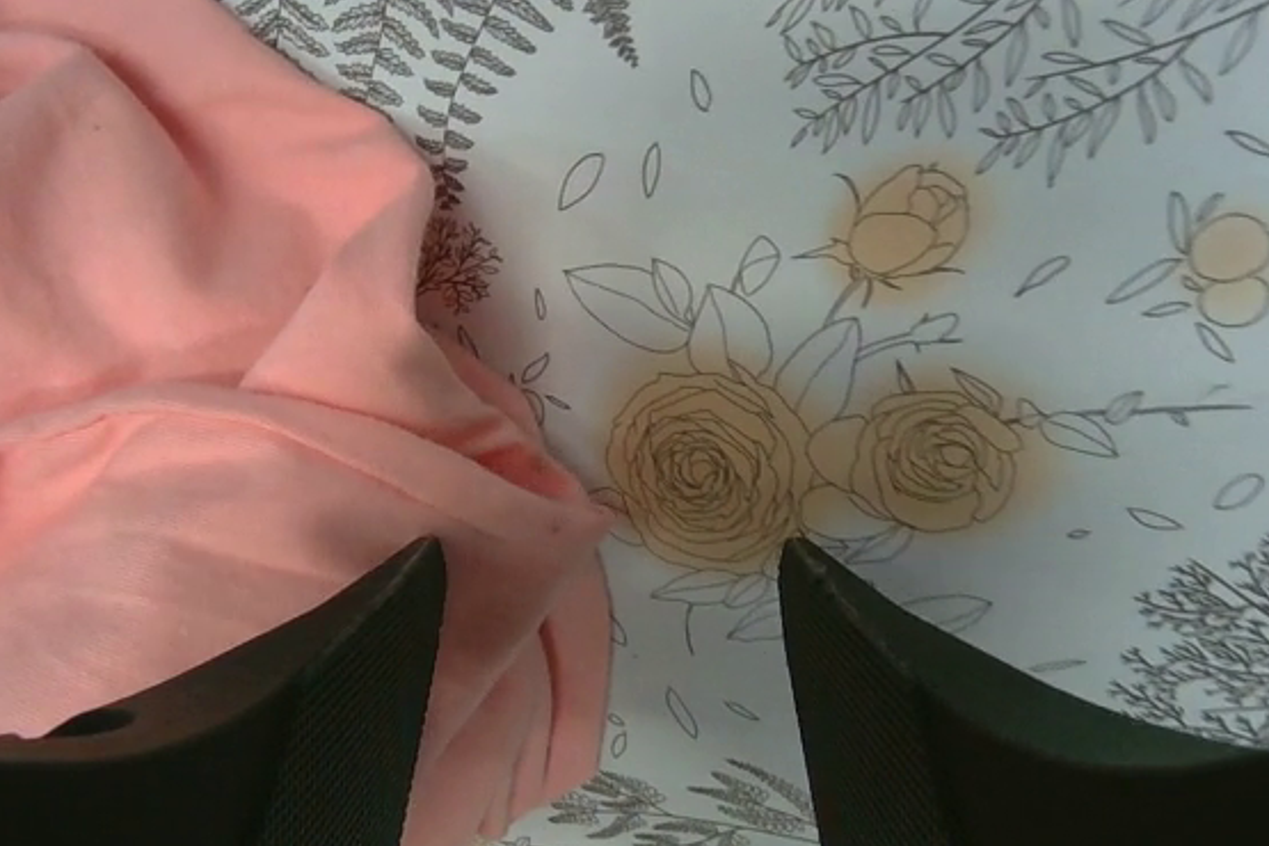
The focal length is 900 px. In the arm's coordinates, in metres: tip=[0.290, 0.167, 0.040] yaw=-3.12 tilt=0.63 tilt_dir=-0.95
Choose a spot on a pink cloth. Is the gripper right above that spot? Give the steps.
Pink cloth: pixel (156, 236)
Spot straight below the gripper: (667, 493)
Error right in the picture ≈ -0.091 m
Error up in the picture ≈ 0.048 m
Picture right, in the arm's axes = (cos(yaw), sin(yaw)) = (cos(-3.12), sin(-3.12)) = (-1.000, -0.022)
Picture up, in the arm's axes = (-sin(yaw), cos(yaw)) = (0.022, -1.000)
Move = error right × picture right + error up × picture up = -0.091 × (-1.000, -0.022) + 0.048 × (0.022, -1.000) = (0.092, -0.046) m
Goal = tip + move = (0.290, 0.167) + (0.092, -0.046) = (0.382, 0.121) m
Distance to move = √(0.092² + (-0.046)²) = 0.103 m
Lined up (within 0.02 m)? 0.103 ≥ 0.02, so no
